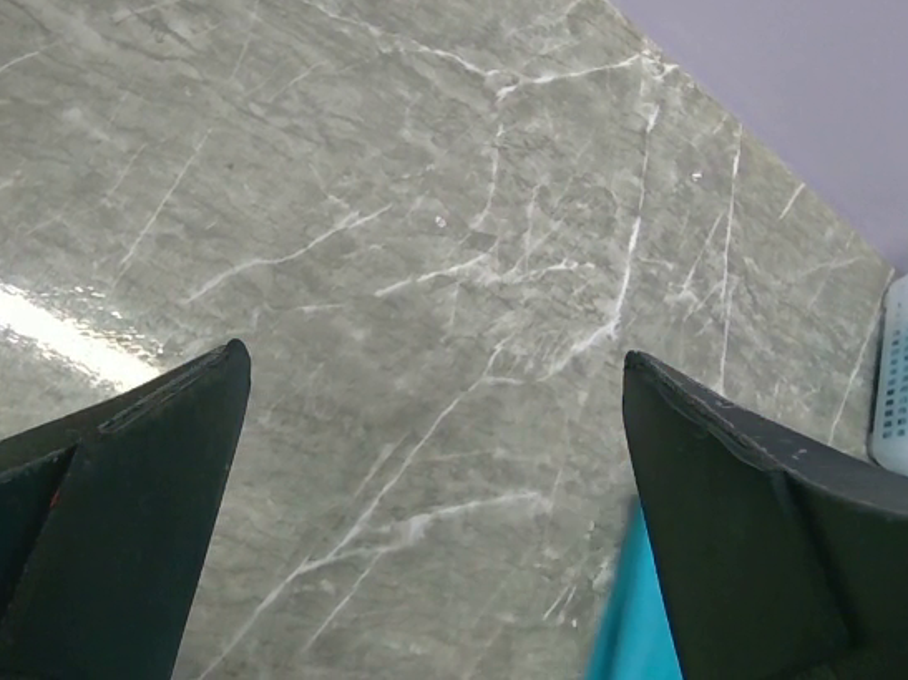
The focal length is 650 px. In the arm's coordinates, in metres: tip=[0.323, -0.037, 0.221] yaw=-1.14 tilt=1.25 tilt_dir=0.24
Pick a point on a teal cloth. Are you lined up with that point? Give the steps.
Teal cloth: at (633, 646)
Spot straight below the gripper: (233, 432)
Offset right in the image ≈ 0.255 m
Offset up in the image ≈ -0.116 m
Image right, in the arm's axes = (cos(yaw), sin(yaw)) = (cos(-1.14), sin(-1.14)) = (0.418, -0.909)
Image up, in the arm's axes = (-sin(yaw), cos(yaw)) = (0.909, 0.418)
Move = offset right × image right + offset up × image up = 0.255 × (0.418, -0.909) + (-0.116) × (0.909, 0.418) = (0.001, -0.280) m
Target = tip + move = (0.323, -0.037) + (0.001, -0.280) = (0.324, -0.317) m
Length of the move = √(0.001² + (-0.280)²) = 0.280 m
Lined up (within 0.02 m)? 0.280 ≥ 0.02, so no
